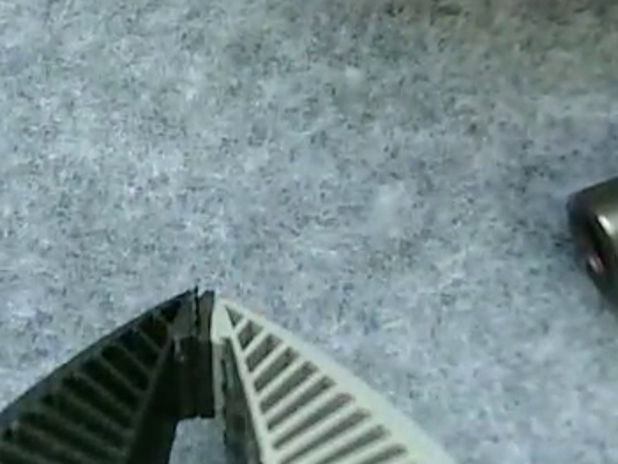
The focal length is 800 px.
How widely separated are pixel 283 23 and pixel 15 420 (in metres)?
0.076

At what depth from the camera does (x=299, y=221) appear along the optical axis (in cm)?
13.2

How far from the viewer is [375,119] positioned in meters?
0.132

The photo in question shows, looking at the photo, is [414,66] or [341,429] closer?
[341,429]

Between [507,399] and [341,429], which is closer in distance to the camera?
[341,429]

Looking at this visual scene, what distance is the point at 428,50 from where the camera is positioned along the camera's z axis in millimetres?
131

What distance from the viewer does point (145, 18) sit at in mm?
134

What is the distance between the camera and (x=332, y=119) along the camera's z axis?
0.434 ft

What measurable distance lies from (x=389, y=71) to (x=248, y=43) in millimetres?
24

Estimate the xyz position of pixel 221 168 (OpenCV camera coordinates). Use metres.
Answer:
(-0.015, -0.011, 0.133)

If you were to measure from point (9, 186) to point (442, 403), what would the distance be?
81mm

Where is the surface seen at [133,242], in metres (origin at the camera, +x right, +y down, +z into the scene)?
(-0.030, 0.002, 0.134)

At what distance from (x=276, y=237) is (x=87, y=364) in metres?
0.039

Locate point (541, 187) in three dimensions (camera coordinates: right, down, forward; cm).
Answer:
(3.7, -0.7, 13.0)

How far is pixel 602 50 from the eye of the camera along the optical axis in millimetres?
129

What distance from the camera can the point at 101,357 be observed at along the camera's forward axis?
0.357 ft

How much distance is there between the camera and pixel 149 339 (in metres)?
0.116

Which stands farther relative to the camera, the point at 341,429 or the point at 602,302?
the point at 602,302

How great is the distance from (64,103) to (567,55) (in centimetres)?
8.4

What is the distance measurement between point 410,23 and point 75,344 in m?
0.078

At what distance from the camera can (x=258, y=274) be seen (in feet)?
0.435
